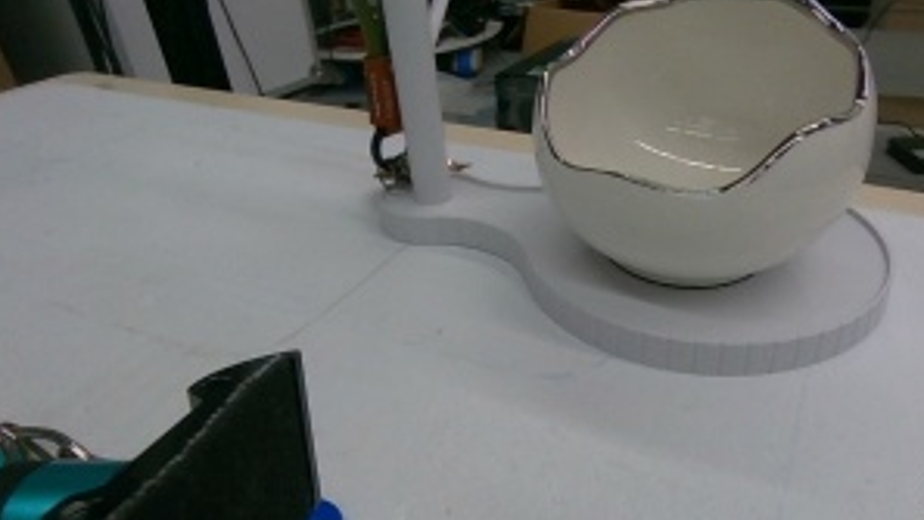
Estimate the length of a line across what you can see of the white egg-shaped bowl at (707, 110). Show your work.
Physical size ≈ 12.3 cm
Edge pixels: (546, 183), (873, 83)
Size in the image = sqrt((873 - 546)^2 + (183 - 83)^2) = 342 px
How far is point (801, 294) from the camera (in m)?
0.28
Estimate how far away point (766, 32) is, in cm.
27.4
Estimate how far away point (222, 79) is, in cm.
133.5
